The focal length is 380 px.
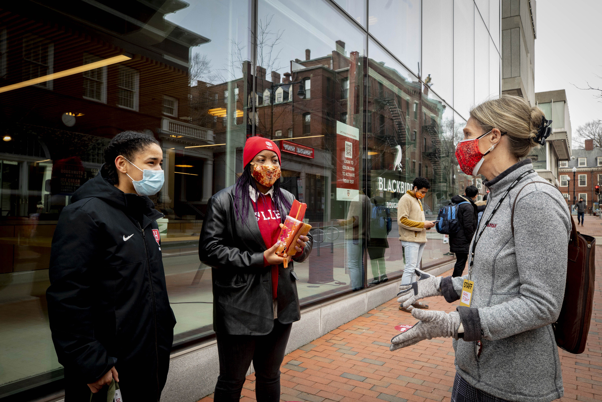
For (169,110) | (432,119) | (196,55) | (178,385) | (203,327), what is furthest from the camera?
(432,119)

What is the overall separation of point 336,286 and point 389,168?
2916 millimetres

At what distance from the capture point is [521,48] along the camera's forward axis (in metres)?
20.1

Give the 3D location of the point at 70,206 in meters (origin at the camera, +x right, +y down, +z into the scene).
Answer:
(-1.05, 0.03, 1.75)

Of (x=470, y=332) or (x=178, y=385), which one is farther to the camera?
(x=178, y=385)

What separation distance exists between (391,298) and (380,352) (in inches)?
110

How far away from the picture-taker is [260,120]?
179 inches

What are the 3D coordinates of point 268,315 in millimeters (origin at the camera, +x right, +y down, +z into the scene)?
(-193, 682, 2291)

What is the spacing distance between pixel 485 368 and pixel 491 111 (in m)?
1.09

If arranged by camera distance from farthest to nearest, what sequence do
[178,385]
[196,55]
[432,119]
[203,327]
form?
[432,119] > [196,55] > [203,327] > [178,385]

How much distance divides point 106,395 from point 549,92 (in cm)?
4551

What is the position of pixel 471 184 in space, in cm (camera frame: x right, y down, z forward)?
(596, -59, 1336)

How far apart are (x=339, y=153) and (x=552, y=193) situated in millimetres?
4793

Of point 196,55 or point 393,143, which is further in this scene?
point 393,143

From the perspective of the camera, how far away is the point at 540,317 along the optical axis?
1.35m

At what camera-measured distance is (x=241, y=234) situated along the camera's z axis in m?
2.37

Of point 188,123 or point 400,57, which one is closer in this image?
point 188,123

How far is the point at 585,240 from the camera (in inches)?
57.2

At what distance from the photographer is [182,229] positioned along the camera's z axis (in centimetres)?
457

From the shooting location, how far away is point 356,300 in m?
5.86

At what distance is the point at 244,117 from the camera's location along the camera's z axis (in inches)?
174

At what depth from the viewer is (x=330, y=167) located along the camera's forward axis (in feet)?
19.6

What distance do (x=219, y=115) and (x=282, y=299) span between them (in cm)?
277
